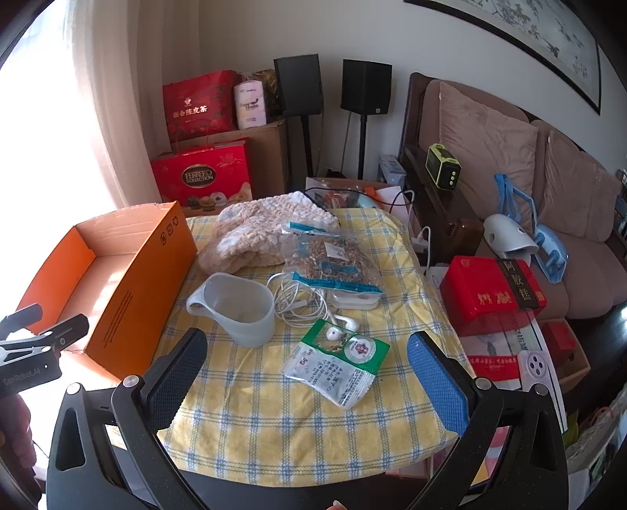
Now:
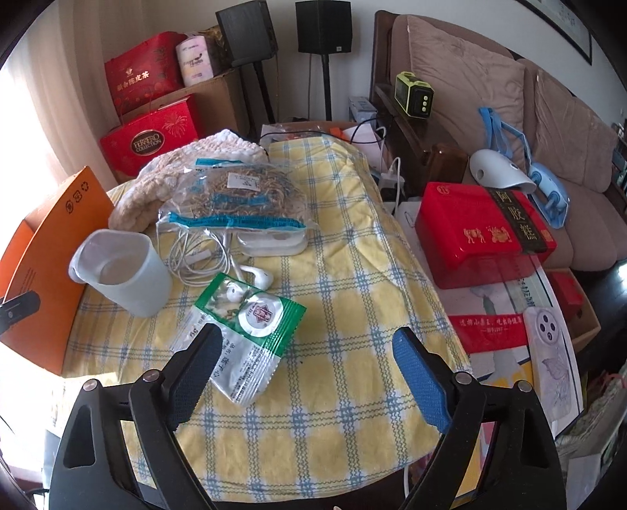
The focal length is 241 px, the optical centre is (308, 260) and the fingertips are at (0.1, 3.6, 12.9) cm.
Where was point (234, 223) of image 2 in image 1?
[340, 286]
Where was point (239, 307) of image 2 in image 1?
[342, 344]
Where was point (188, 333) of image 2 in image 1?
[298, 361]
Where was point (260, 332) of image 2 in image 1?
[360, 360]
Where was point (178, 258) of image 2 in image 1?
[284, 304]
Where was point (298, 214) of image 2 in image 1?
[375, 282]
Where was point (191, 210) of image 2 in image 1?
[306, 272]
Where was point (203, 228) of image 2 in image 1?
[318, 287]
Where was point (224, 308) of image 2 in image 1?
[327, 344]
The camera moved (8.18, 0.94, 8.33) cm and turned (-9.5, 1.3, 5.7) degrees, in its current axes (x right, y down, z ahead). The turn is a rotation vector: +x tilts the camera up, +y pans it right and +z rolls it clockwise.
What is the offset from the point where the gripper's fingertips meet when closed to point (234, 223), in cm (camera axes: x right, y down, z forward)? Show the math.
Same point in image 1: (340, 286)
Lens distortion: small
With the camera's turn undone = (340, 286) rotated by (9.5, -1.3, -5.7) degrees = (335, 243)
Disparity in x = 335 - 234 = 101 px
Pixels from centre = 335 - 308 = 27 px
Depth = (focal length * move right - pixels from centre * move ahead) / disparity = (241 * 8.18 - 27 * 8.33) / 101 = (1971.38 - 224.91) / 101 = 1746.47 / 101 = 17.3 cm
Right of the camera: about -5.5 cm
Down from the camera: about -2.7 cm
From the fingertips = (right, down, depth) - fingertips = (-5.5, -2.7, 17.3) - (0.1, 3.6, 12.9) = (-5.6, -6.3, 4.4) cm
Would closing now pinch that exact spot? no
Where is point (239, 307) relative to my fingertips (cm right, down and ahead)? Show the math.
Same point in image 1: (342, 344)
Lens distortion: small
With the camera's turn undone = (342, 344) rotated by (9.5, -1.3, -5.7) degrees = (341, 298)
Disparity in x = 341 - 239 = 102 px
Pixels from centre = 341 - 308 = 33 px
Depth = (focal length * move right - pixels from centre * move ahead) / disparity = (241 * 8.18 - 33 * 8.33) / 102 = (1971.38 - 274.89) / 102 = 1696.49 / 102 = 16.6 cm
Right of the camera: about -4.9 cm
Down from the camera: about 3.4 cm
From the fingertips = (right, down, depth) - fingertips = (-4.9, 3.4, 16.6) - (0.1, 3.6, 12.9) = (-5.0, -0.2, 3.7) cm
Would closing now pinch that exact spot? no
